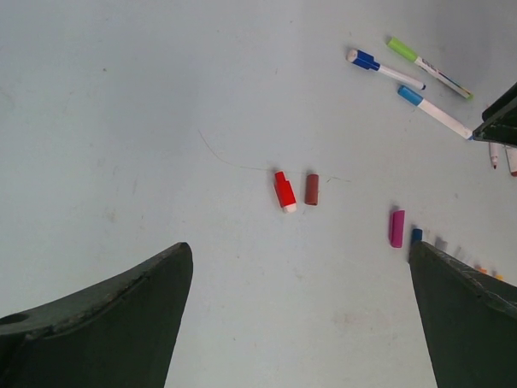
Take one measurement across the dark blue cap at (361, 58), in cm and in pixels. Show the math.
Actual span ≈ 4.0 cm
Endpoints: (349, 53), (380, 67)
Span in the image = √((380 - 349)² + (67 - 53)²) = 34 px
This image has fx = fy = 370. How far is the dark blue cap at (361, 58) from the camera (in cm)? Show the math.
Distance = focal length · actual span / span in the image = 370 · 4.0 / 34 = 43.5 cm
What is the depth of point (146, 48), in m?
0.335
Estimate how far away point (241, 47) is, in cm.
37.5
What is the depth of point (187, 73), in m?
0.347
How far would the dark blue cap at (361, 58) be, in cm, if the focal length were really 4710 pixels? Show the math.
Distance = focal length · actual span / span in the image = 4710 · 4.0 / 34 = 554.1 cm
